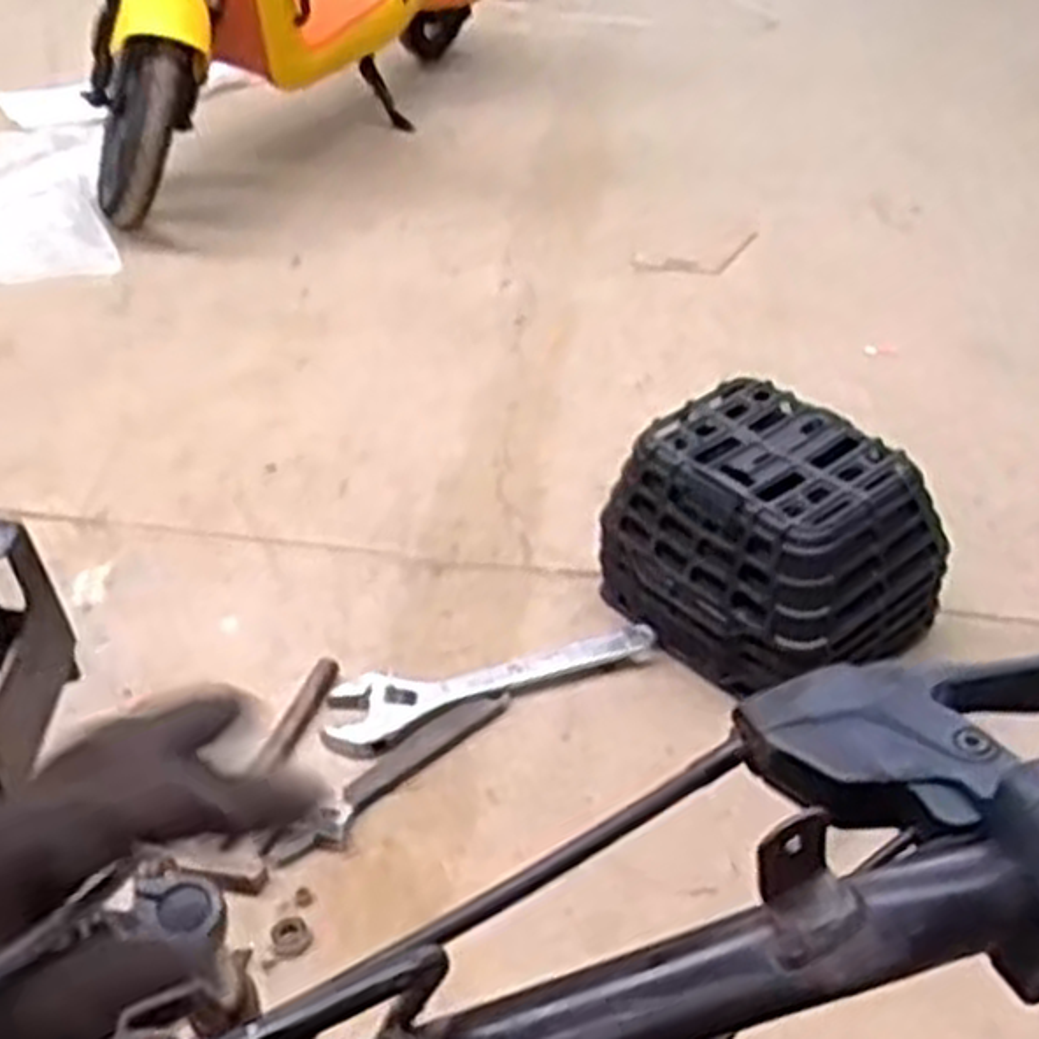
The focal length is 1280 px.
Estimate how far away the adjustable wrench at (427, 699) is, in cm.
132.2
